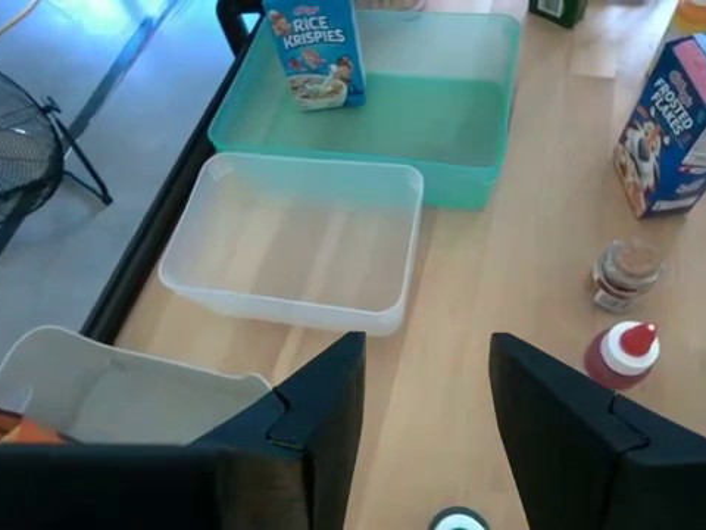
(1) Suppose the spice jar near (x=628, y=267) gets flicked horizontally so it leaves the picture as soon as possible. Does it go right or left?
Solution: right
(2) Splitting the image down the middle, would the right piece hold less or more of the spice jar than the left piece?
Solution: more
